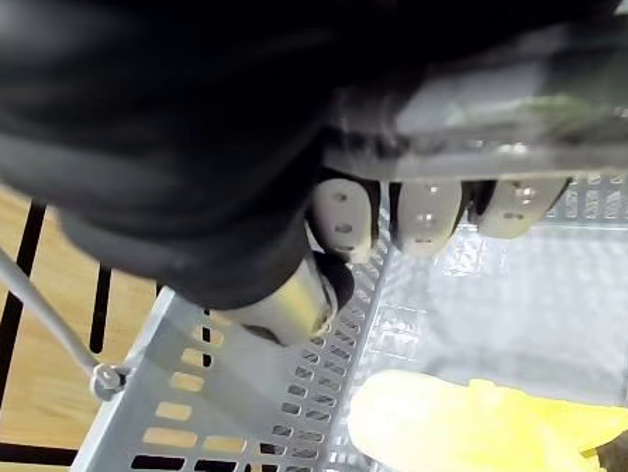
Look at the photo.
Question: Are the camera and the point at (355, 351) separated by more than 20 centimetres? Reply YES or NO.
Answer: YES

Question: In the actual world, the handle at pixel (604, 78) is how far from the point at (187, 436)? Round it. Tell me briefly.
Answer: Somewhere around 25 centimetres.

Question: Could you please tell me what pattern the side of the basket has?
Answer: The side of the basket has rows of rounded, slot-like holes.

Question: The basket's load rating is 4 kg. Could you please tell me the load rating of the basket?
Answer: The basket's load rating is 4 kg.

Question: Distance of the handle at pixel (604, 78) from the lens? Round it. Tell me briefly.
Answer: About 5 centimetres.

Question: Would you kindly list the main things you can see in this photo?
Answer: I can see a robotic hand with a black covering, a clear item by its fingers, a grey plastic basket, a bright yellow object and a wooden surface with dark gaps.

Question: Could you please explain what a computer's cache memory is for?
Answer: Cache memory keeps frequently used data close to the processor so it can be reached more quickly.

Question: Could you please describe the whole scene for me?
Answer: A dark robotic hand with pale fingertips reaches over a grey plastic basket, with a clear, shiny item beside its fingers. A bright yellow object lies inside the basket, and light wood with dark gaps shows at the left. Part of the view is slightly blurred.

